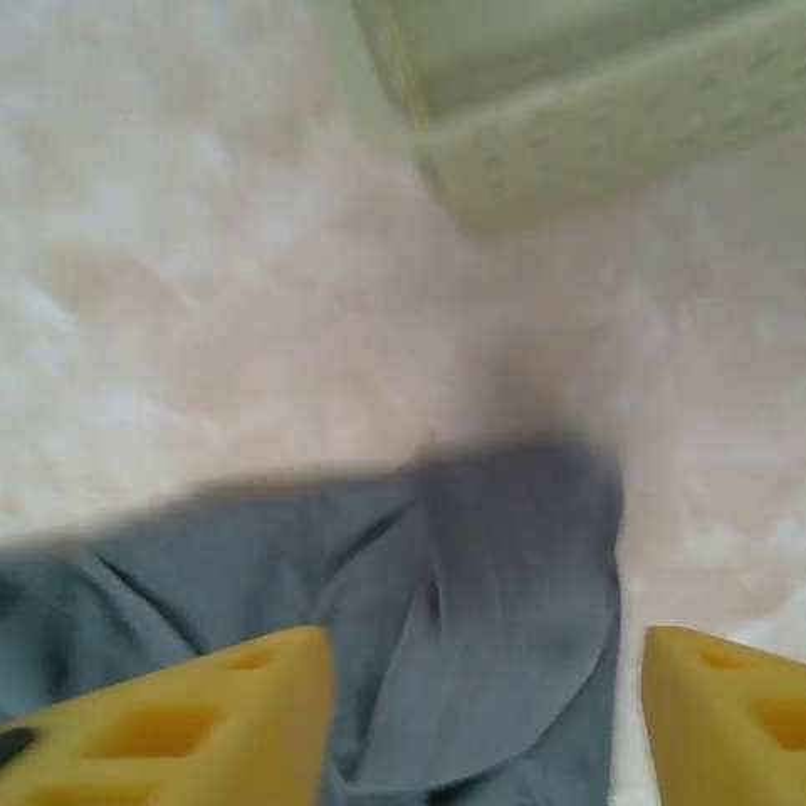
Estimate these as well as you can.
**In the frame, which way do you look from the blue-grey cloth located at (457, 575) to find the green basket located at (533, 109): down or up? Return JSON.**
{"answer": "up"}

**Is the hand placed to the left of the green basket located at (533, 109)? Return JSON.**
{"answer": true}

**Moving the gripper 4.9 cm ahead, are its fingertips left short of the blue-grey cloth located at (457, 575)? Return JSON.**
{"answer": true}

